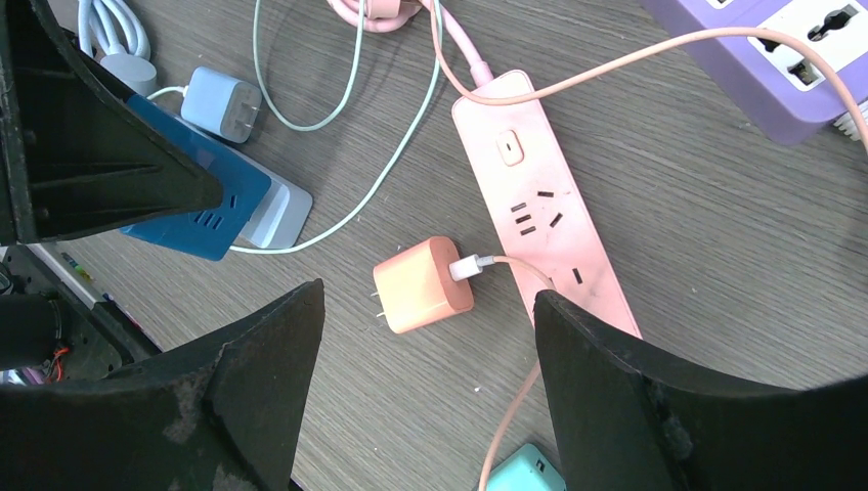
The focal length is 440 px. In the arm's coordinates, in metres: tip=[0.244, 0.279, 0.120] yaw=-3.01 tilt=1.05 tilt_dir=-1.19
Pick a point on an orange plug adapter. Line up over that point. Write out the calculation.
Orange plug adapter: at (423, 297)
Where the gripper would land: (506, 297)
Gap right in the image ≈ -0.035 m
Gap up in the image ≈ 0.001 m
Image right, in the arm's axes = (cos(yaw), sin(yaw)) = (cos(-3.01), sin(-3.01)) = (-0.991, -0.131)
Image up, in the arm's axes = (-sin(yaw), cos(yaw)) = (0.131, -0.991)
Move = gap right * image right + gap up * image up = -0.035 * (-0.991, -0.131) + 0.001 * (0.131, -0.991) = (0.035, 0.004) m
Target = tip + move = (0.244, 0.279) + (0.035, 0.004) = (0.279, 0.283) m
Length of the move = sqrt(0.035^2 + 0.004^2) = 0.035 m
Already lined up (within 0.02 m)? 0.035 >= 0.02, so no
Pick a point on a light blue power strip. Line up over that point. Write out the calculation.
Light blue power strip: at (525, 473)
Where the gripper would land: (506, 297)
Gap right in the image ≈ 0.014 m
Gap up in the image ≈ -0.085 m
Image right, in the arm's axes = (cos(yaw), sin(yaw)) = (cos(-3.01), sin(-3.01)) = (-0.991, -0.131)
Image up, in the arm's axes = (-sin(yaw), cos(yaw)) = (0.131, -0.991)
Move = gap right * image right + gap up * image up = 0.014 * (-0.991, -0.131) + (-0.085) * (0.131, -0.991) = (-0.025, 0.082) m
Target = tip + move = (0.244, 0.279) + (-0.025, 0.082) = (0.219, 0.361) m
Length of the move = sqrt((-0.025)^2 + 0.082^2) = 0.086 m
Already lined up (within 0.02 m)? 0.086 >= 0.02, so no
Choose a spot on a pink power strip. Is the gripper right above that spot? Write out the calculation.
Pink power strip: at (547, 232)
Where the gripper would land: (506, 297)
Gap right in the image ≈ 0.028 m
Gap up in the image ≈ 0.032 m
Image right, in the arm's axes = (cos(yaw), sin(yaw)) = (cos(-3.01), sin(-3.01)) = (-0.991, -0.131)
Image up, in the arm's axes = (-sin(yaw), cos(yaw)) = (0.131, -0.991)
Move = gap right * image right + gap up * image up = 0.028 * (-0.991, -0.131) + 0.032 * (0.131, -0.991) = (-0.024, -0.035) m
Target = tip + move = (0.244, 0.279) + (-0.024, -0.035) = (0.220, 0.244) m
Length of the move = sqrt((-0.024)^2 + (-0.035)^2) = 0.042 m
Lined up (within 0.02 m)? 0.042 >= 0.02, so no
